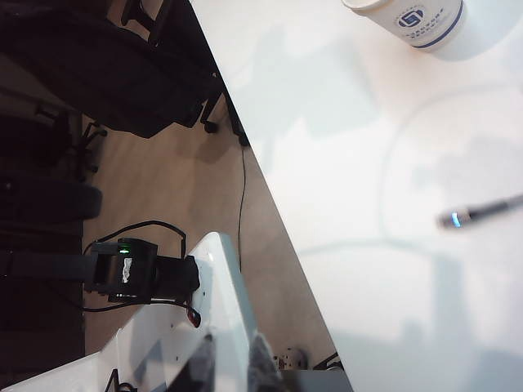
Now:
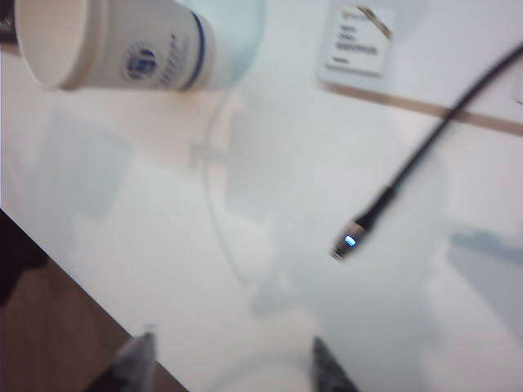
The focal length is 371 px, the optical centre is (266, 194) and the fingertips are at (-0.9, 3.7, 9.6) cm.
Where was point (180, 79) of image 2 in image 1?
[423, 39]
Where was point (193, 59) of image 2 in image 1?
[442, 30]
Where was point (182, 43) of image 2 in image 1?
[443, 17]
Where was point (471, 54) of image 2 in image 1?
out of view
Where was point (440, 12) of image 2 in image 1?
out of view
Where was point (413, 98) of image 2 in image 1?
out of view
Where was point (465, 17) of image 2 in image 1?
out of view
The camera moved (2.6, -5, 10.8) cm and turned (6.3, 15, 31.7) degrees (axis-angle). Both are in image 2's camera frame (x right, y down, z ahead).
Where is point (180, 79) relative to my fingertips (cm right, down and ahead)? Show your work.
Match in image 1: (423, 39)
Lens distortion: small
Without the rotation = (423, 39) rotated by (-6.3, -15, -31.7) degrees = (235, 60)
Shift in x = 235 − 180 = 55 px
Pixels from centre = 235 − 266 = -31 px
Depth = (focal length × move right − pixels from centre × move ahead) ÷ shift = (371 × 2.6 − (-31) × 10.8) ÷ 55 = (964.6 − (-334.8)) ÷ 55 = 1299.4 ÷ 55 = 23.6 cm
Right of the camera = (x − centre x) × depth ÷ focal length = (180 − 266) × 23.6 ÷ 371 = -5.5 cm
Down from the camera = (y − centre y) × depth ÷ focal length = (79 − 194) × 23.6 ÷ 371 = -7.3 cm
Offset = (right, down, depth) − fingertips = (-5.5, -7.3, 23.6) − (-0.9, 3.7, 9.6) = (-4.6, -11.0, 14.0) cm
Is that point where the fingertips would close? no
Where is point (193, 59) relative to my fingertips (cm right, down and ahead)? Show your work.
Match in image 1: (442, 30)
Lens distortion: small
Without the rotation = (442, 30) rotated by (-6.3, -15, -31.7) degrees = (245, 46)
Shift in x = 245 − 193 = 52 px
Pixels from centre = 245 − 266 = -21 px
Depth = (focal length × move right − pixels from centre × move ahead) ÷ shift = (371 × 2.6 − (-21) × 10.8) ÷ 52 = (964.6 − (-226.8)) ÷ 52 = 1191.4 ÷ 52 = 22.9 cm
Right of the camera = (x − centre x) × depth ÷ focal length = (193 − 266) × 22.9 ÷ 371 = -4.5 cm
Down from the camera = (y − centre y) × depth ÷ focal length = (59 − 194) × 22.9 ÷ 371 = -8.3 cm
Offset = (right, down, depth) − fingertips = (-4.5, -8.3, 22.9) − (-0.9, 3.7, 9.6) = (-3.6, -12.0, 13.3) cm
Is that point where the fingertips would close? no
